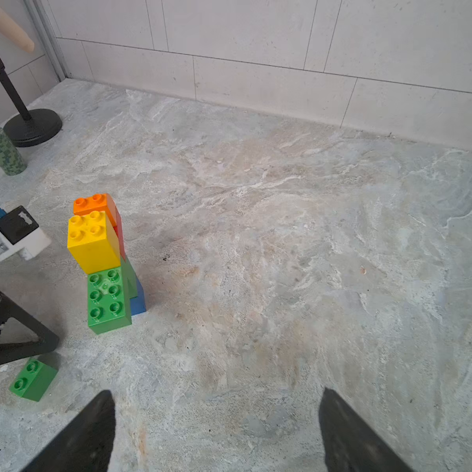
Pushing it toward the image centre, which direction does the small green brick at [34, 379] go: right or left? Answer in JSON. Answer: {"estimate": "right"}
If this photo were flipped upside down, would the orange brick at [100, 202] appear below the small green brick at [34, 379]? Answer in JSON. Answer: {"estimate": "yes"}
